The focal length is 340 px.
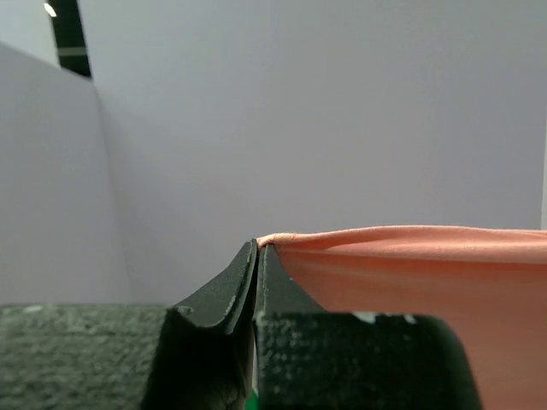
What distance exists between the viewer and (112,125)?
800 mm

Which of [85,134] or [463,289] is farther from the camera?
[85,134]

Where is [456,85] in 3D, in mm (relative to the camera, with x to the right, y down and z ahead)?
(402, -265, 722)

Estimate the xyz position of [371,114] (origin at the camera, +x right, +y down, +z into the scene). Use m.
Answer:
(0.224, -0.209, 0.753)

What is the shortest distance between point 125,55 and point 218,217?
1.427ft

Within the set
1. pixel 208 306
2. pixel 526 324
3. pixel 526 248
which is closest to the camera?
pixel 208 306

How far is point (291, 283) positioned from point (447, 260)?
0.269 ft

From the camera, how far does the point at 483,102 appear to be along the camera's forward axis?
725 mm

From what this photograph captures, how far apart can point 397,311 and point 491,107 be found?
0.76m

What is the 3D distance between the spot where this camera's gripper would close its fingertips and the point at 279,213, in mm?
671

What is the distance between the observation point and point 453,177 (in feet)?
2.51

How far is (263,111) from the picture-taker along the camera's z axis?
77.3 centimetres

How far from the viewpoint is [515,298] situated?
0.492ft

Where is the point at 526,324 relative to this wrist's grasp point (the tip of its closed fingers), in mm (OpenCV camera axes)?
(125, 37, 6)

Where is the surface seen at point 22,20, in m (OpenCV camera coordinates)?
(-0.580, -0.436, 0.771)

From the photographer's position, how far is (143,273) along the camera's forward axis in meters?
0.87

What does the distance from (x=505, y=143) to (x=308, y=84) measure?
1.509 feet

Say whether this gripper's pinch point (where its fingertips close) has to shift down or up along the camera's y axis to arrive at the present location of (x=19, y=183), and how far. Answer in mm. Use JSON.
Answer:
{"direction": "up", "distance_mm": 57}

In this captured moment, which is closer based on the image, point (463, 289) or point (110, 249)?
point (463, 289)

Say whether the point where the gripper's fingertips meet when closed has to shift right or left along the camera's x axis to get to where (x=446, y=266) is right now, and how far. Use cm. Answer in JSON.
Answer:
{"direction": "right", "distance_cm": 8.1}

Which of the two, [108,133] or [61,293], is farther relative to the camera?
[108,133]

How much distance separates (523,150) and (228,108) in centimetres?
67.3

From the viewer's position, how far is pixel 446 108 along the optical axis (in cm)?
73.4

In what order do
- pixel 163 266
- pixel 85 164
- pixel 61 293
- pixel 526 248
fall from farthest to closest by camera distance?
1. pixel 163 266
2. pixel 85 164
3. pixel 61 293
4. pixel 526 248

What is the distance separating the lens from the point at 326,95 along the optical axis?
0.75 metres

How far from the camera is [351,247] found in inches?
5.42

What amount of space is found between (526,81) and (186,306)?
89.6 cm
